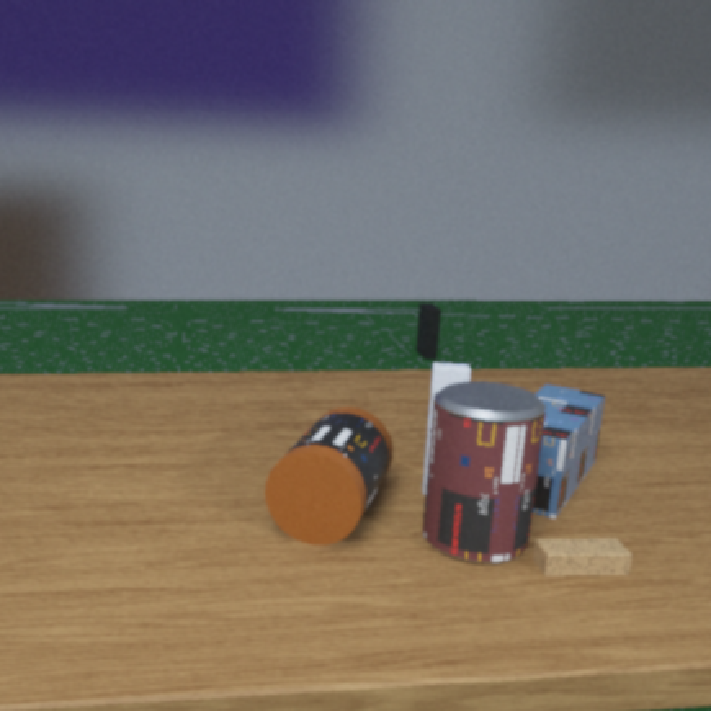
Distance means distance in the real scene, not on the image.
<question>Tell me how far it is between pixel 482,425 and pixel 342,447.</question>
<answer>approx. 102 millimeters</answer>
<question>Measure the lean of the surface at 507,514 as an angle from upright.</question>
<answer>approx. 0 deg</answer>
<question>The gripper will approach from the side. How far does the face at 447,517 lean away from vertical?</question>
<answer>approx. 0 deg</answer>
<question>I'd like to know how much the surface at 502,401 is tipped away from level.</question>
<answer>approx. 0 deg</answer>
